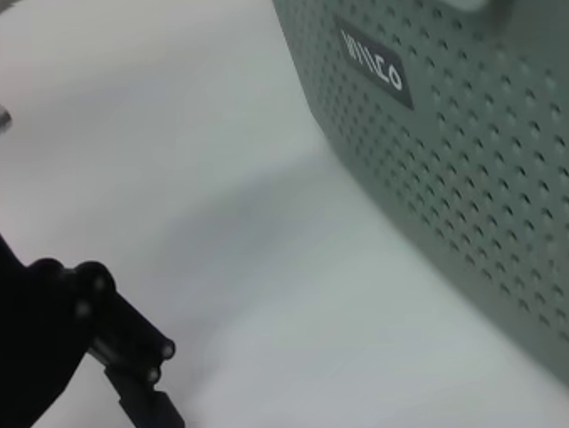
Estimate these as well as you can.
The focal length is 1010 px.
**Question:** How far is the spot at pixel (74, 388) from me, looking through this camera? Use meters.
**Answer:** 0.426 m

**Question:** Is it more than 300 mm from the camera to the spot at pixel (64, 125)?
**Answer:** Yep

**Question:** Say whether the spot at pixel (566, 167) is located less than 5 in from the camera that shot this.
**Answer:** Nope

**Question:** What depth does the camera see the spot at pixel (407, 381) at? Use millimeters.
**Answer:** 374 mm

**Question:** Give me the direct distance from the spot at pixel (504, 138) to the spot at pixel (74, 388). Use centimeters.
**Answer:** 22.3 cm

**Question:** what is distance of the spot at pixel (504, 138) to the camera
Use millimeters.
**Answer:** 286 mm

